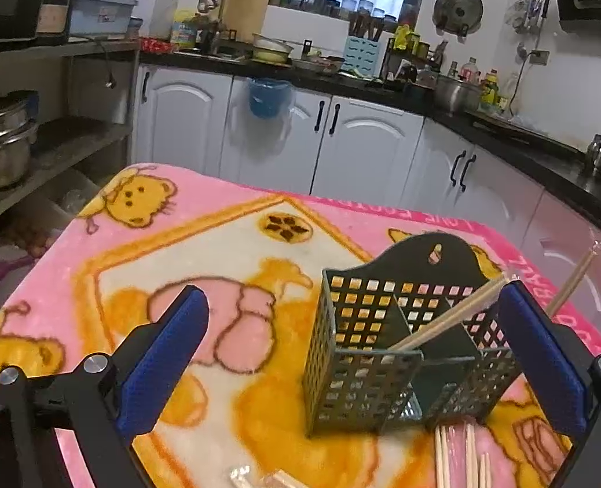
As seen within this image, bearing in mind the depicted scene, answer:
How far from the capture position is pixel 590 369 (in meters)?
0.060

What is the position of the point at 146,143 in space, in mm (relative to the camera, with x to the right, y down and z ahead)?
(-683, -410, 1415)

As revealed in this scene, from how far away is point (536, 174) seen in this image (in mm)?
676

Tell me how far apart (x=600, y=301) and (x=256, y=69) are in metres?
1.340

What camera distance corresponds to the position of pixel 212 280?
41.6cm

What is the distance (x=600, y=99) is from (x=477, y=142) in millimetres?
650

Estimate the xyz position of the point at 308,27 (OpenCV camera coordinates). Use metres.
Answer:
(0.017, -1.141, 1.648)

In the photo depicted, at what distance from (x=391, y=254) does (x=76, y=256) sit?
0.372 meters

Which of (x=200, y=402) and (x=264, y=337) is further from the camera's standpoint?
(x=264, y=337)

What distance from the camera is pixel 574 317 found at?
448mm

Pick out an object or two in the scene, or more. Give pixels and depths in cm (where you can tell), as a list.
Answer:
- black counter (579, 166)
- pink bear-print blanket (116, 242): 43.1 cm
- dark green perforated utensil holder (395, 357): 22.1 cm

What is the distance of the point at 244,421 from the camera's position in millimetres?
265

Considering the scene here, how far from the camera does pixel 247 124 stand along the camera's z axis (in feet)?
4.547

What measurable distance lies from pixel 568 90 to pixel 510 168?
80.0cm

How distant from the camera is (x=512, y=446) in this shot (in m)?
0.255

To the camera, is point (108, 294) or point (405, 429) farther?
point (108, 294)

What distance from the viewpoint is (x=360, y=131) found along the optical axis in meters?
1.399

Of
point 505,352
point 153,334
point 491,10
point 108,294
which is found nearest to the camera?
point 153,334
